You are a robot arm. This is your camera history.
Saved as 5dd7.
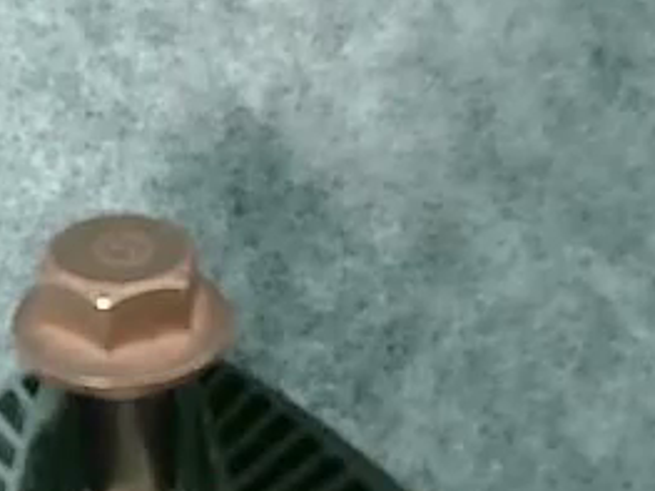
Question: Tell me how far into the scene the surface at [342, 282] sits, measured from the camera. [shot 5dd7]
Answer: 14.6 cm.

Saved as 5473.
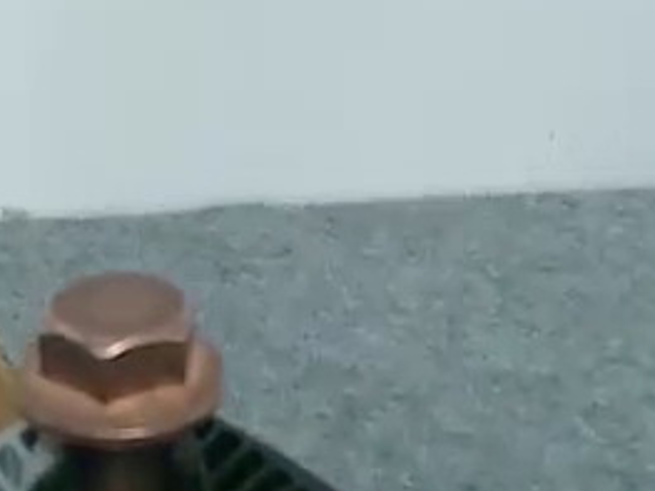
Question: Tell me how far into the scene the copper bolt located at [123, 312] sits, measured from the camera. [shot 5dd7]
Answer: 10.4 cm.

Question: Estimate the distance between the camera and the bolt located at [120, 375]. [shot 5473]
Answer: 10.6 cm.

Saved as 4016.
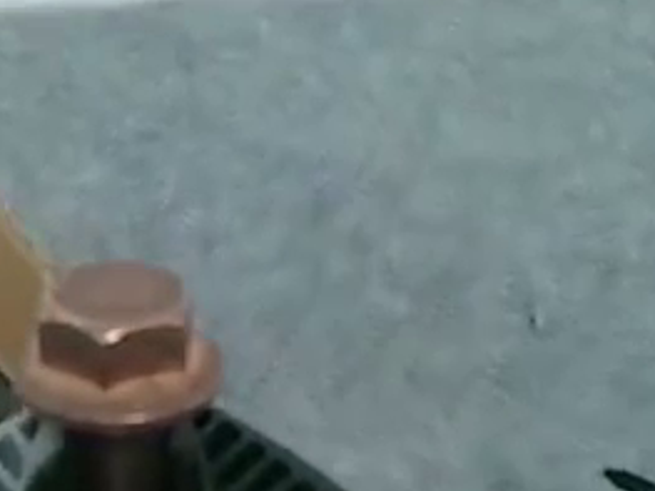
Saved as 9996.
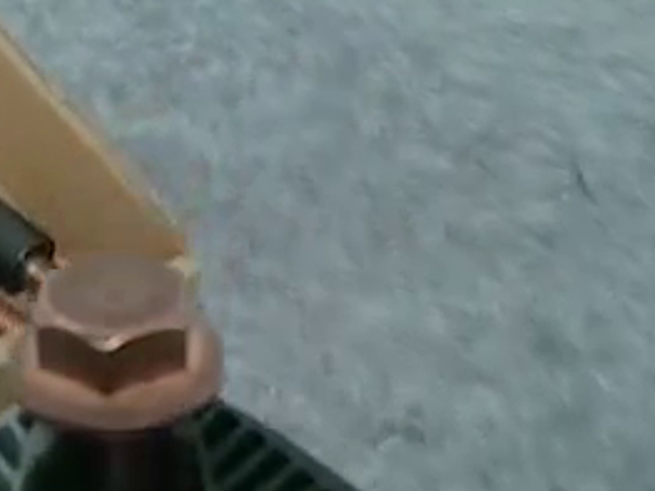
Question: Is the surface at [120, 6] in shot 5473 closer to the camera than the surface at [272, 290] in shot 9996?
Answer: Nope.

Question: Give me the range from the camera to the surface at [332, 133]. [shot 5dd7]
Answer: 14.6 cm.

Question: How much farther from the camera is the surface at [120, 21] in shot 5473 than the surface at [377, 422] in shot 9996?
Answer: 21.9 cm.

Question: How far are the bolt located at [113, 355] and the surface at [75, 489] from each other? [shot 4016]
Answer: 1.9 cm.

